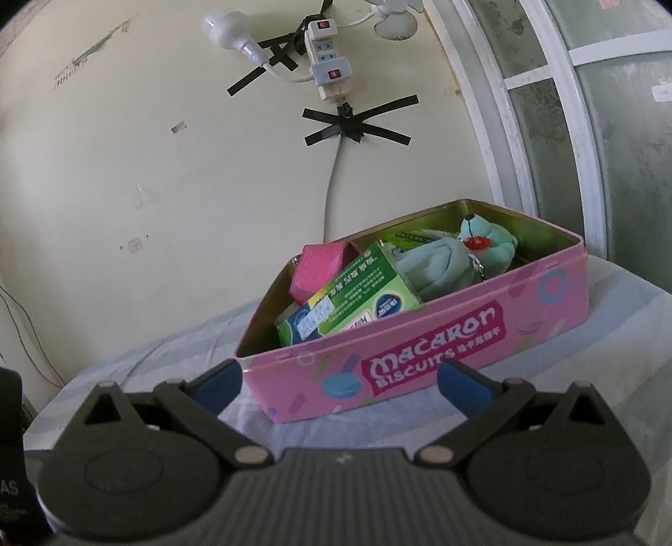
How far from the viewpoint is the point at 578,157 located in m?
0.315

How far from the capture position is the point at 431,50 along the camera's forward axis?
0.486m

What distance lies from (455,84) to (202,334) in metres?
0.688

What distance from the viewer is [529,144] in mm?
481

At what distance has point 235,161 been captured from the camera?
1.721ft

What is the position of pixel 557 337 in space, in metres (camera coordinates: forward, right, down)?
(0.221, 0.186, 0.037)

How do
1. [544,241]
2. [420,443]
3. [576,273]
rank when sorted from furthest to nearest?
[544,241], [576,273], [420,443]

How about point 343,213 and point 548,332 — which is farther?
point 343,213

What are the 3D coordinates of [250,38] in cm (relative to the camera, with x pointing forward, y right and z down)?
(39.4, -16.3, -45.1)

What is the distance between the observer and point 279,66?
0.473 m

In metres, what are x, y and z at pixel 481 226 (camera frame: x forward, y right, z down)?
(0.333, 0.162, -0.079)

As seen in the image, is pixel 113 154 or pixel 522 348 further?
pixel 113 154

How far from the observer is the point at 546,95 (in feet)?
1.178

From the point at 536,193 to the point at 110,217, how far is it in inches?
35.47

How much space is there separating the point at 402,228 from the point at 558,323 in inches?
12.05

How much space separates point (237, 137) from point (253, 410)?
493 mm

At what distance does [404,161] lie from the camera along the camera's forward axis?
573mm

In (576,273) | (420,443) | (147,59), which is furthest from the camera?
(147,59)

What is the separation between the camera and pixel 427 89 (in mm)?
521

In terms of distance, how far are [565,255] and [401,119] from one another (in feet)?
1.544

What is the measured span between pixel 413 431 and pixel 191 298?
569 mm

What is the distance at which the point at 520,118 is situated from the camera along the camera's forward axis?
1.524 feet

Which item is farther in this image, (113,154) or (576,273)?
(113,154)
